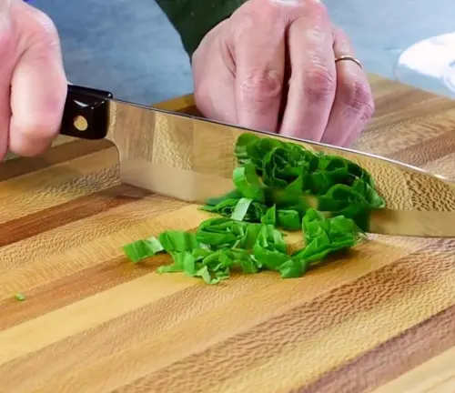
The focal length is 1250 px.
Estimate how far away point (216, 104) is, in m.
0.642
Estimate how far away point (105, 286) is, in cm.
51.8
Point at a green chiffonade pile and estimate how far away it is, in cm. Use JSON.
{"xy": [272, 215], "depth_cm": 55.6}
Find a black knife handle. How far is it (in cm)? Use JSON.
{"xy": [85, 113], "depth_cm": 57.7}
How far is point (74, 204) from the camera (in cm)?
58.0
